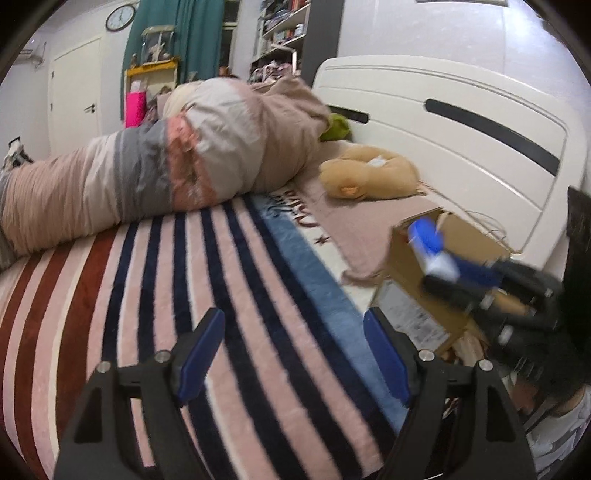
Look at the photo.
The camera sees the rolled duvet at (x=166, y=166) at a depth of 469 mm.
A straight line from the tan plush toy at (x=369, y=177) to the rolled duvet at (x=166, y=166) would be 506 mm long.
The white headboard at (x=462, y=122) appears at a camera distance of 495 mm.
